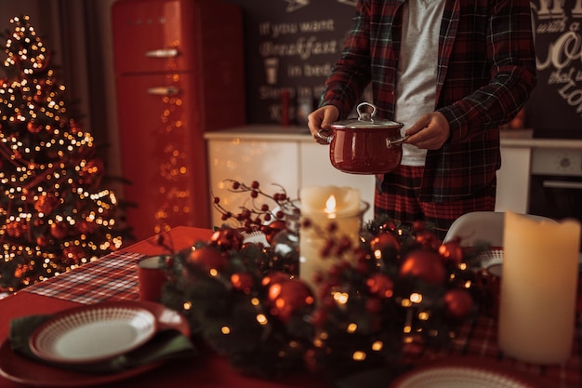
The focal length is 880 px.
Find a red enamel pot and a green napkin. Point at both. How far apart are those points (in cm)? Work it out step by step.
Red enamel pot: at (364, 143), depth ≈ 218.5 cm
Green napkin: at (116, 364), depth ≈ 157.9 cm
Offset in the image plane ≈ 65.5 cm
Depth offset = 218.5 - 157.9 = 60.6 cm
Distance = √(offset in the image plane² + depth offset²) = √(65.5² + 60.6²) = 89.2 cm
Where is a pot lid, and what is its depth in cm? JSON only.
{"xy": [366, 120], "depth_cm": 221.2}
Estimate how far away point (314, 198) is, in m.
1.699
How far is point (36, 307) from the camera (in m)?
1.908
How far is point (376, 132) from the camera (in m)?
2.158
